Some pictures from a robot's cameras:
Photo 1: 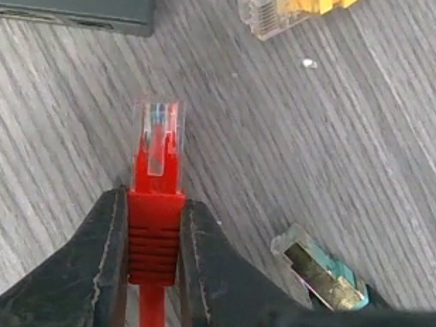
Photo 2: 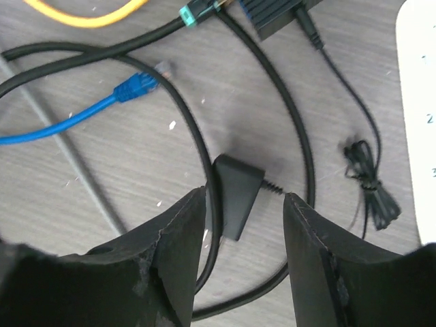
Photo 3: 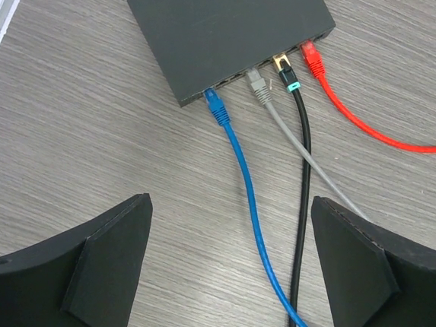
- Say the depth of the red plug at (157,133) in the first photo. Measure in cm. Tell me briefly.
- 13.3 cm, roughly.
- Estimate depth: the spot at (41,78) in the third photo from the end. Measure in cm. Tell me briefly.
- Roughly 14.7 cm from the viewpoint.
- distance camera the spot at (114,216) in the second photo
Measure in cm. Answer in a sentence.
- It's about 24.6 cm away.
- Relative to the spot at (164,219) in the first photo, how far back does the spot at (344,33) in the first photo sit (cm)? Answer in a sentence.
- The spot at (344,33) in the first photo sits 2.0 cm further back.
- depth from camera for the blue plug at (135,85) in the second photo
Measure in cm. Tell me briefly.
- Depth: 20.5 cm.
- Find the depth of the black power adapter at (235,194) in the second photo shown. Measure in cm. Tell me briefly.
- Estimated at 19.3 cm.
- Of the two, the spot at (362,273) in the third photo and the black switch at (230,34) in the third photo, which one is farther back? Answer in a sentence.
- My answer is the black switch at (230,34) in the third photo.
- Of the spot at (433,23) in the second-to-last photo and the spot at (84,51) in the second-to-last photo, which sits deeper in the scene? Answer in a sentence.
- The spot at (84,51) in the second-to-last photo is further away.
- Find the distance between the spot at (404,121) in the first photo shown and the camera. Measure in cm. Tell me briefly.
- Approximately 15.5 cm.
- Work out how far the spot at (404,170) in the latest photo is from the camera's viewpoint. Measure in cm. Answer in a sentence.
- The spot at (404,170) in the latest photo sits about 31.0 cm away.
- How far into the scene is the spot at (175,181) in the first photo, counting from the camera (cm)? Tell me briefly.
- Roughly 13.4 cm from the viewpoint.
